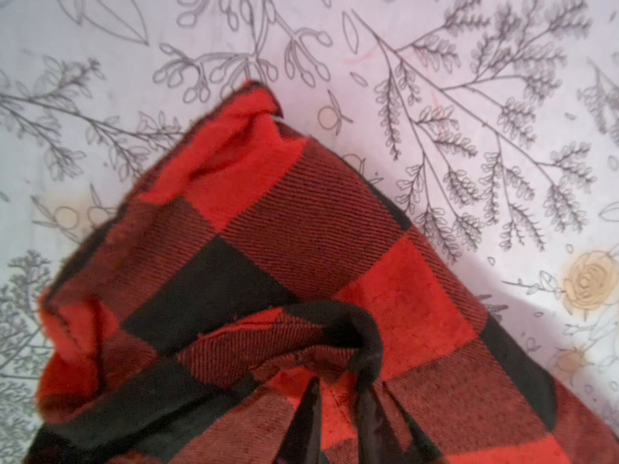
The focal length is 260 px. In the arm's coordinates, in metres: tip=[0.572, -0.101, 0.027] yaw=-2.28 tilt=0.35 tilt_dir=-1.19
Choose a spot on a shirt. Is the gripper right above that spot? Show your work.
Shirt: at (301, 241)
Going straight down, the gripper lands at: (340, 391)
Error right in the image ~ -0.012 m
Error up in the image ~ 0.053 m
Image right, in the arm's axes = (cos(yaw), sin(yaw)) = (cos(-2.28), sin(-2.28)) = (-0.651, -0.759)
Image up, in the arm's axes = (-sin(yaw), cos(yaw)) = (0.759, -0.651)
Move = error right * image right + error up * image up = -0.012 * (-0.651, -0.759) + 0.053 * (0.759, -0.651) = (0.048, -0.025) m
Target = tip + move = (0.572, -0.101) + (0.048, -0.025) = (0.620, -0.126) m
Distance to move = sqrt(0.048**2 + (-0.025)**2) = 0.054 m
Lined up (within 0.02 m)? 0.054 >= 0.02, so no
